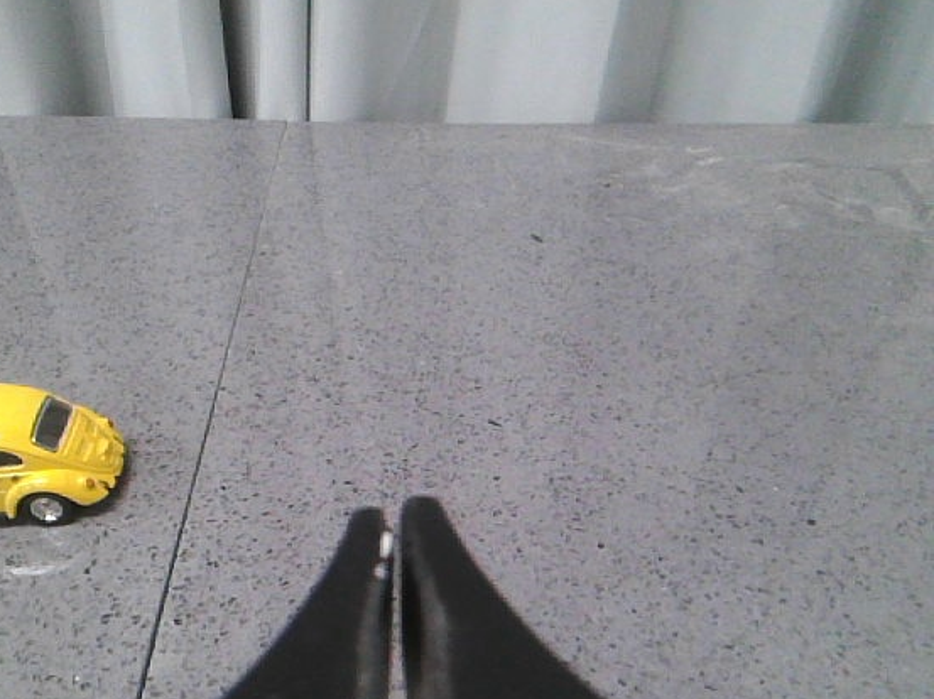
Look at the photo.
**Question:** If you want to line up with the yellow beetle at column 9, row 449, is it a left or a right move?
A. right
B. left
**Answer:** B.

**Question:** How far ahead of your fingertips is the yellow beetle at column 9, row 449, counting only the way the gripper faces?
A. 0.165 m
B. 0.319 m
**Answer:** A.

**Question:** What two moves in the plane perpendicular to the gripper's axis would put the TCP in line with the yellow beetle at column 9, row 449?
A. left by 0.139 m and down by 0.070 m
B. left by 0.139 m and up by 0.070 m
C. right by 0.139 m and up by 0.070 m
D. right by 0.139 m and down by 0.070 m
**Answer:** A.

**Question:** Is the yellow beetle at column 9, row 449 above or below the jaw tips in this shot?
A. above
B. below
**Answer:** A.

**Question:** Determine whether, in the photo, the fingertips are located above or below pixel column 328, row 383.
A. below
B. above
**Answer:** A.

